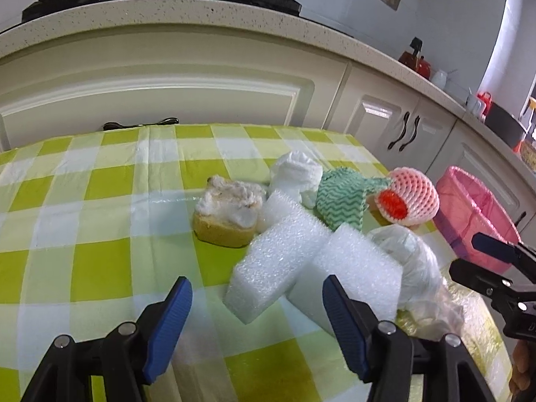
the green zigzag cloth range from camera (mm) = 240
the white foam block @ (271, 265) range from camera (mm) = 149
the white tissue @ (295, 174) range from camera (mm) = 234
